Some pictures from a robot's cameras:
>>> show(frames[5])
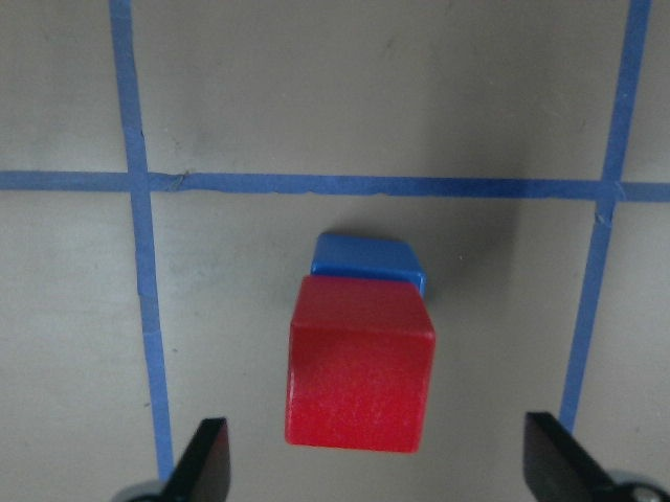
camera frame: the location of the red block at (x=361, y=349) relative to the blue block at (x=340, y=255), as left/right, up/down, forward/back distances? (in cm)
Right 0.7 cm, down 3.2 cm, back 5.5 cm.
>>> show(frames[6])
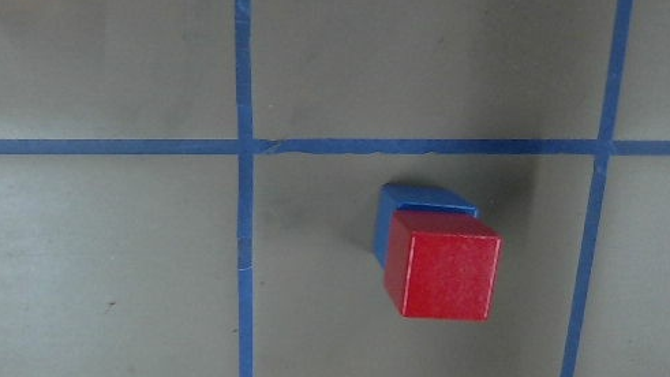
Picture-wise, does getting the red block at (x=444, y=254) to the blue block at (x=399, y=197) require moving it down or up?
Up.
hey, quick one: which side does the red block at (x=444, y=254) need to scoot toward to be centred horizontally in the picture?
Left.
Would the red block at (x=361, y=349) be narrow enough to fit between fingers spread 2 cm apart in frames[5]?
No.
